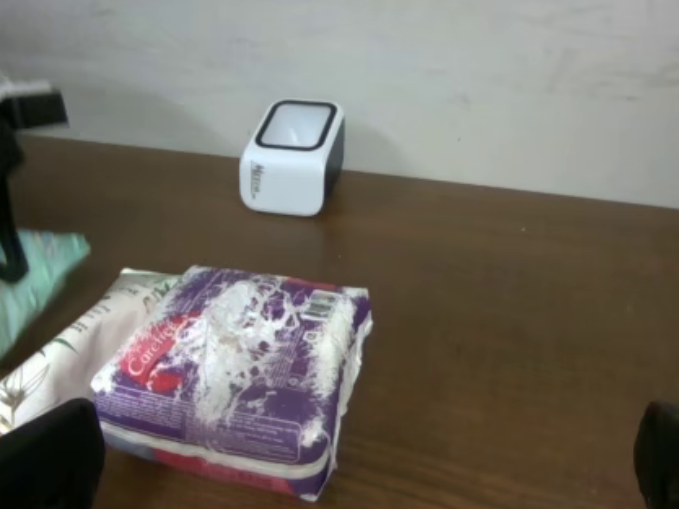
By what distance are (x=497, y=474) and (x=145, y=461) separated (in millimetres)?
191

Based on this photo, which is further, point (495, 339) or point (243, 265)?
point (243, 265)

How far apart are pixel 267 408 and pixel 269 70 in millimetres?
468

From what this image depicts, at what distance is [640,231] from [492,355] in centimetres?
26.3

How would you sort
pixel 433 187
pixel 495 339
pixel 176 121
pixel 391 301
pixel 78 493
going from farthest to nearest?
pixel 176 121 > pixel 433 187 > pixel 391 301 > pixel 495 339 > pixel 78 493

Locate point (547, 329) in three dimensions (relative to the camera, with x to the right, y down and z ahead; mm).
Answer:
(156, 56, 389)

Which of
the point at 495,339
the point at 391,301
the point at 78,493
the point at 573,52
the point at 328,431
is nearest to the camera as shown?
the point at 78,493

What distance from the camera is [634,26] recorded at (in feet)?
1.582

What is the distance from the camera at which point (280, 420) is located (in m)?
0.250

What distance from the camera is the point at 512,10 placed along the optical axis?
0.508 m

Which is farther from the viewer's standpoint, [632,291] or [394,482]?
[632,291]

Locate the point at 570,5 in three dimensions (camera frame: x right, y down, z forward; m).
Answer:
(0.223, -0.240, 0.490)

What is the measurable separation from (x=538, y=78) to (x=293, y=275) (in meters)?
0.326

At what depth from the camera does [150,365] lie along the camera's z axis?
0.902 feet

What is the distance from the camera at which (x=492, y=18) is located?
517 millimetres

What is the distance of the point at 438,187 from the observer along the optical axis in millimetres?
612

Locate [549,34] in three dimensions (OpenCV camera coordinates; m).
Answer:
(0.210, -0.219, 0.509)

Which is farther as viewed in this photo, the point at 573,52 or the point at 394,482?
the point at 573,52

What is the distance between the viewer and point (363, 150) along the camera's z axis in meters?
0.635

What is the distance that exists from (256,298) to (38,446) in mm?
240

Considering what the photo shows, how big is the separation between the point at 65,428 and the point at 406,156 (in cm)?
56.8

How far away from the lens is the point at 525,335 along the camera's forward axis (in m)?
0.382

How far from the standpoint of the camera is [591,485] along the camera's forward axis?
0.908 ft
